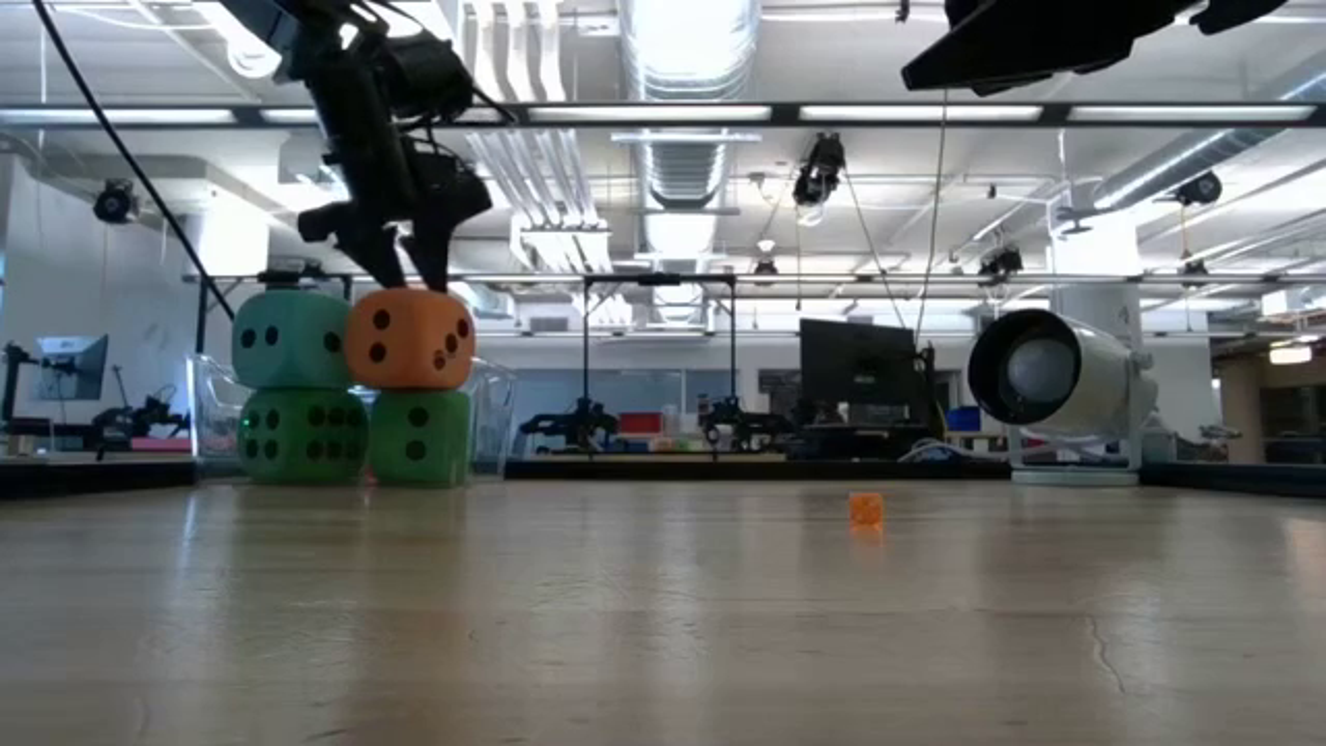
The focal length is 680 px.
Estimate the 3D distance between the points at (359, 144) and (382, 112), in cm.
3.3
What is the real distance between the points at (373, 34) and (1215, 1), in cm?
54.4
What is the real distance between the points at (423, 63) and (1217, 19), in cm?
54.4
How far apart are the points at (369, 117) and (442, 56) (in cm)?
9.2
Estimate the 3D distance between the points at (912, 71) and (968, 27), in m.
0.03
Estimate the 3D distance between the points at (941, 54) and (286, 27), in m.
0.49
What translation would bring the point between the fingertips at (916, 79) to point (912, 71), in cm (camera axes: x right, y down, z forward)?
-0.2, -0.4, 0.0
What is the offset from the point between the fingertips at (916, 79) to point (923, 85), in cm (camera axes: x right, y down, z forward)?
0.1, 0.5, -0.4
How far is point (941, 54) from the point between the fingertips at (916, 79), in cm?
1.4
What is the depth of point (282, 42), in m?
0.55
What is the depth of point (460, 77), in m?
0.60
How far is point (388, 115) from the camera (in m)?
0.57
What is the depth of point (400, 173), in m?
0.58
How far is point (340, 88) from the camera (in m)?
0.54
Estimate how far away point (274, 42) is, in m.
0.55
